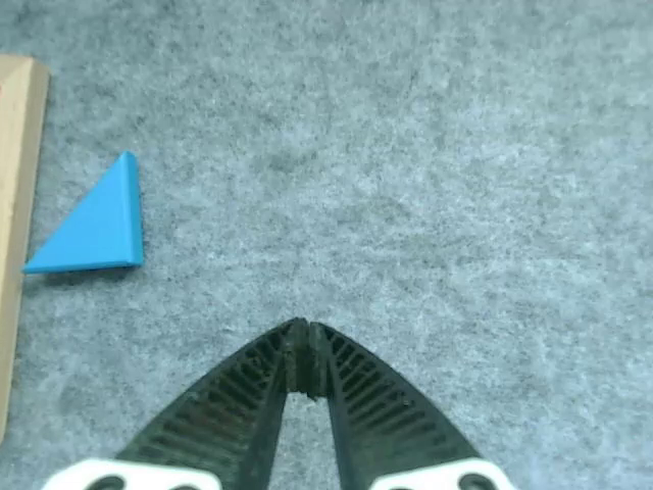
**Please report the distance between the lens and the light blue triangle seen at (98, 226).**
About 0.138 m.

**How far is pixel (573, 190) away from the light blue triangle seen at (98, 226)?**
About 0.147 m.

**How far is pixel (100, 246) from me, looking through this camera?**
About 0.137 m.

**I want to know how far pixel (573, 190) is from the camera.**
About 0.148 m.

